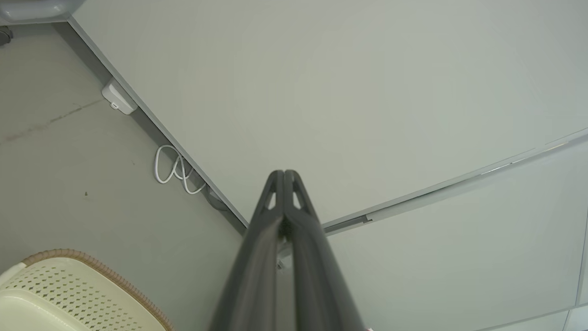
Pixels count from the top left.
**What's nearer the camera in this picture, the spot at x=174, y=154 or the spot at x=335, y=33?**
the spot at x=335, y=33

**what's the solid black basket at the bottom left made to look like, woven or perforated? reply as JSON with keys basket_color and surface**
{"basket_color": "cream, not black", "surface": "perforated with small holes"}

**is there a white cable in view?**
yes, there's one

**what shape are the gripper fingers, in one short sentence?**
They're long and narrow, tapering toward the tips.

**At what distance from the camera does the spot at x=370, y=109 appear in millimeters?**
687 mm

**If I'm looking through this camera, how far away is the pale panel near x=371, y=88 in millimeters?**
653 mm

